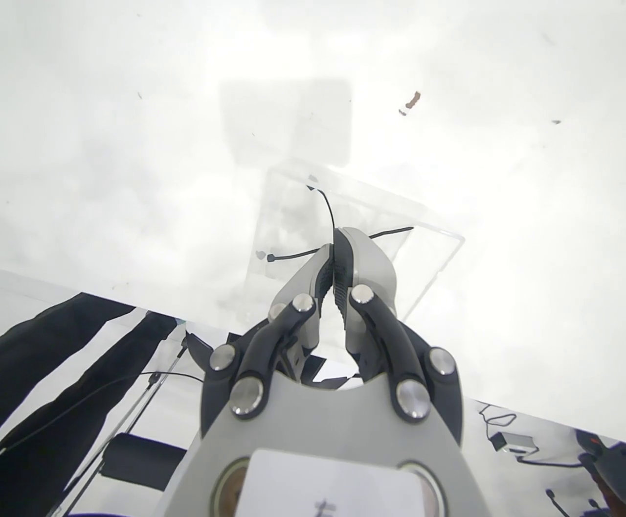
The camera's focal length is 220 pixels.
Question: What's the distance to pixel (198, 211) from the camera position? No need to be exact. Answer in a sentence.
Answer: Along the camera's viewing axis, pixel (198, 211) is 6 in out.

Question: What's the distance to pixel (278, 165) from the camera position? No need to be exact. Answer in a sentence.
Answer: Along the camera's viewing axis, pixel (278, 165) is 5 in out.

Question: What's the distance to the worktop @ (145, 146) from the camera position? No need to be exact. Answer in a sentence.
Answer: Along the camera's viewing axis, the worktop @ (145, 146) is 5 in out.

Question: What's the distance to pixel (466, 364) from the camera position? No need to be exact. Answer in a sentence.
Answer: Along the camera's viewing axis, pixel (466, 364) is 8 in out.

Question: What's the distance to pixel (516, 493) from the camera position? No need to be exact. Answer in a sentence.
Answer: Along the camera's viewing axis, pixel (516, 493) is 81 in out.

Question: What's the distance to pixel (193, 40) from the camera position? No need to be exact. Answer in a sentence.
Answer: Along the camera's viewing axis, pixel (193, 40) is 4 in out.

